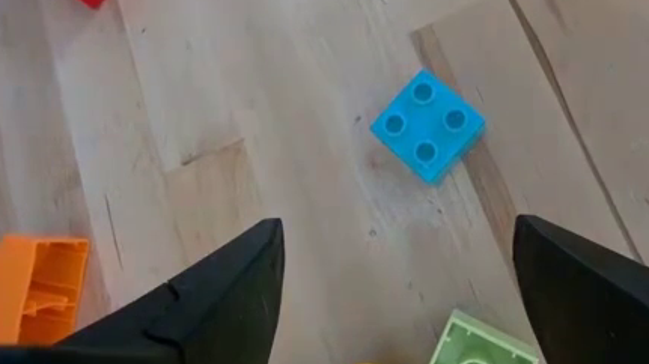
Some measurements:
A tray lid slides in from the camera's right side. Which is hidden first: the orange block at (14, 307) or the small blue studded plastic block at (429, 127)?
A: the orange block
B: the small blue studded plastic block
B
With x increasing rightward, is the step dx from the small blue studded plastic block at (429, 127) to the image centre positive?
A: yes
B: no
B
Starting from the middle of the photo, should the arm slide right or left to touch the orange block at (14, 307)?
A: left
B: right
A
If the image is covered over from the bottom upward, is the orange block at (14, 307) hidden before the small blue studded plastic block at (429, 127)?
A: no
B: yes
B
